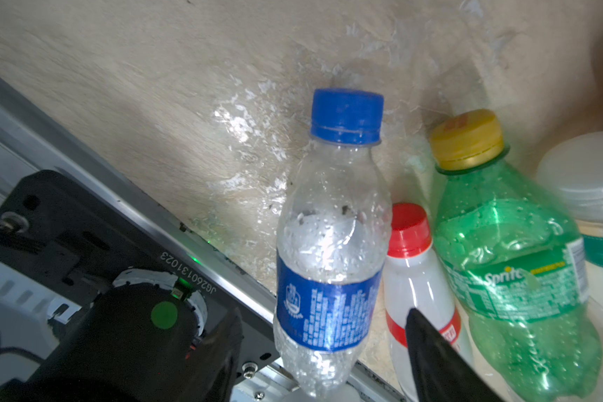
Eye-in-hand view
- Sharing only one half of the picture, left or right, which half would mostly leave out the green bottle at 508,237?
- Left
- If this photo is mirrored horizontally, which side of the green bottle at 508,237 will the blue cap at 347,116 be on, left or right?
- Right
